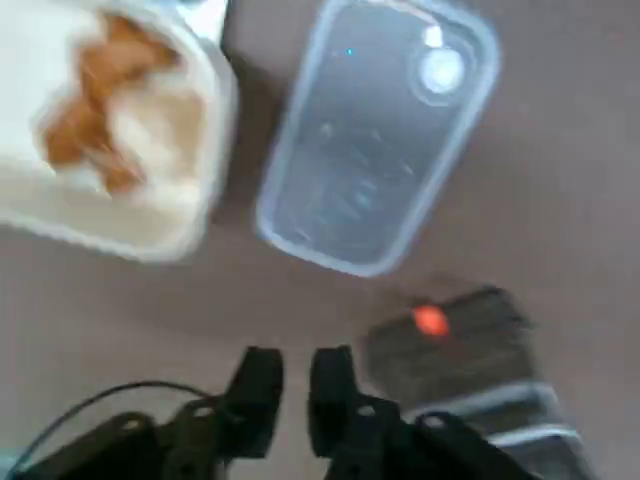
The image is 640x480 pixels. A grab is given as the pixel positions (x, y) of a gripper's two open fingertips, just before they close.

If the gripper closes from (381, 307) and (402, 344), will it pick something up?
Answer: No

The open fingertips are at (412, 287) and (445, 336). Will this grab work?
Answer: Yes

